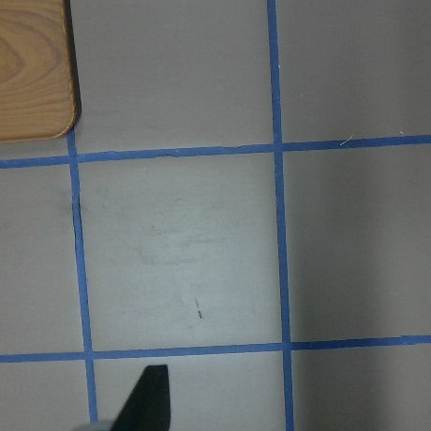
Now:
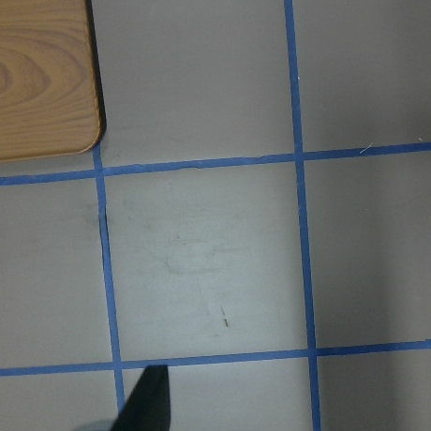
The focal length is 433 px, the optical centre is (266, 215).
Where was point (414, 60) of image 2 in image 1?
[397, 52]
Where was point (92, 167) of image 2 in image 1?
[66, 153]
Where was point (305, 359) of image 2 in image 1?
[280, 353]
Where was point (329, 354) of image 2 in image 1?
[304, 348]
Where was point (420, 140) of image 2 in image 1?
[401, 133]
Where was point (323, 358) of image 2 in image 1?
[298, 352]
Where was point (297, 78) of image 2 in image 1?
[277, 67]
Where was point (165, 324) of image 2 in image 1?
[138, 315]
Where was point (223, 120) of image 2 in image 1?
[201, 108]
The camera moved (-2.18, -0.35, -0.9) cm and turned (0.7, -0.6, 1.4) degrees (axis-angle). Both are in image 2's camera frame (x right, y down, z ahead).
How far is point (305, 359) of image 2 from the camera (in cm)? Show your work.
In image 1: (280, 353)
Lens distortion: small
Without the rotation = (280, 353) rotated by (-0.7, 0.6, -1.4) degrees = (288, 358)
Disparity in x = 288 - 305 = -17 px
Pixels from centre = 288 - 266 = 22 px
Depth = (focal length * move right - pixels from centre * move ahead) / disparity = (433 * (-2.18) - 22 * (-0.9)) / (-17) = (-943.94 - (-19.8)) / (-17) = -924.14 / (-17) = 54.4 cm
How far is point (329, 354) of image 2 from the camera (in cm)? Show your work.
In image 1: (304, 348)
Lens distortion: small
Without the rotation = (304, 348) rotated by (-0.7, 0.6, -1.4) degrees = (312, 353)
Disparity in x = 312 - 329 = -17 px
Pixels from centre = 312 - 266 = 46 px
Depth = (focal length * move right - pixels from centre * move ahead) / disparity = (433 * (-2.18) - 46 * (-0.9)) / (-17) = (-943.94 - (-41.4)) / (-17) = -902.54 / (-17) = 53.1 cm
